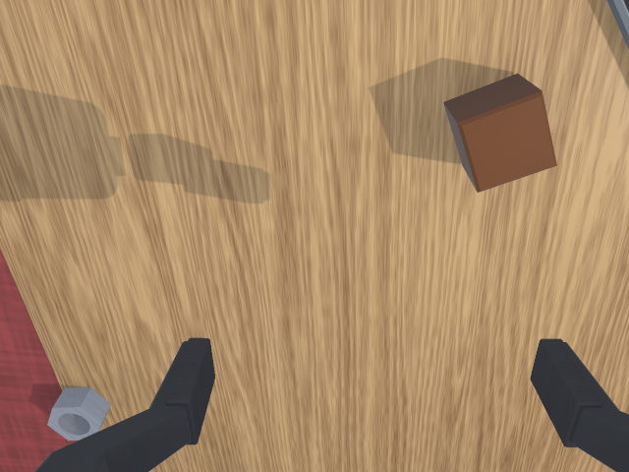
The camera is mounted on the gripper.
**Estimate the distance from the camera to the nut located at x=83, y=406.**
10.2 inches

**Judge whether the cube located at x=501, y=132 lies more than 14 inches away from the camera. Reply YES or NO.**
NO

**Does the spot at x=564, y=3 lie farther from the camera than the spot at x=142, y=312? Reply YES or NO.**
NO

